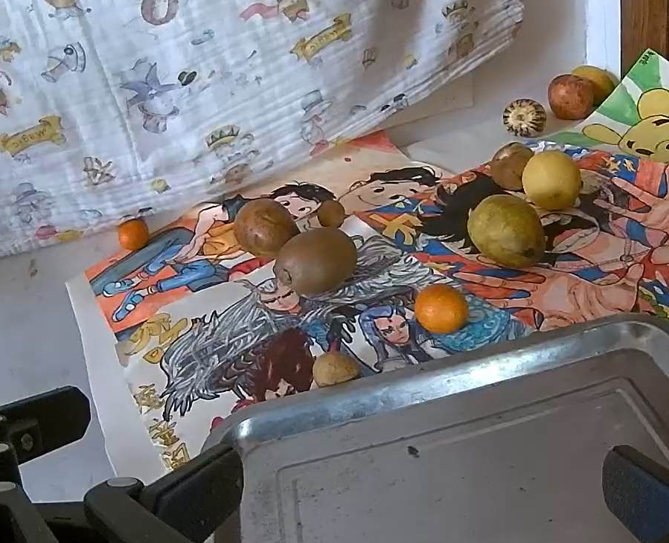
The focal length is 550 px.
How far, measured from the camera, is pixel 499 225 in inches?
15.71

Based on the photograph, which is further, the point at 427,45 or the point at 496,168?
the point at 427,45

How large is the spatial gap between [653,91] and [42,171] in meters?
0.726

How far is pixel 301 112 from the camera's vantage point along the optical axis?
1.865 ft

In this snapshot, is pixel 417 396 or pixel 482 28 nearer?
pixel 417 396

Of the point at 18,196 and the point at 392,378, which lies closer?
the point at 392,378

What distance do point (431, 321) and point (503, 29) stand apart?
0.449 m

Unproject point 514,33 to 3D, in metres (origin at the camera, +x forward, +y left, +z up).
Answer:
(0.642, -0.218, 0.309)

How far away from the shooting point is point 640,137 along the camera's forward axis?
593mm

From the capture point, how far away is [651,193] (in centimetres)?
45.8

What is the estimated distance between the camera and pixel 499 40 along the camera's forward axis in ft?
2.085

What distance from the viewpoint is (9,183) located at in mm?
475

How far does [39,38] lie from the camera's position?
42.8 cm

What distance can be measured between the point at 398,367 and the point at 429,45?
1.337 ft

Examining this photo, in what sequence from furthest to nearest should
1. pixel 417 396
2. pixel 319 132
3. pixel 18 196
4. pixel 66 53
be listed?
pixel 319 132
pixel 18 196
pixel 66 53
pixel 417 396

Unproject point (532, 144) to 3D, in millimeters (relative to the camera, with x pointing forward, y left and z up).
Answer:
(612, -227, 152)

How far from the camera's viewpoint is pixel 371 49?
1.880 feet

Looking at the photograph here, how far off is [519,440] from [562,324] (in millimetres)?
108

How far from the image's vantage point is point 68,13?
16.86 inches

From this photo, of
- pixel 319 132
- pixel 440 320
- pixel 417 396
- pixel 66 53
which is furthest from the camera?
pixel 319 132

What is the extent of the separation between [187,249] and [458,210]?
0.265m

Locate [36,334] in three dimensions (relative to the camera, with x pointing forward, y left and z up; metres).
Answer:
(0.562, 0.339, -0.062)

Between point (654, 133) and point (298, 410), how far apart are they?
1.820 feet
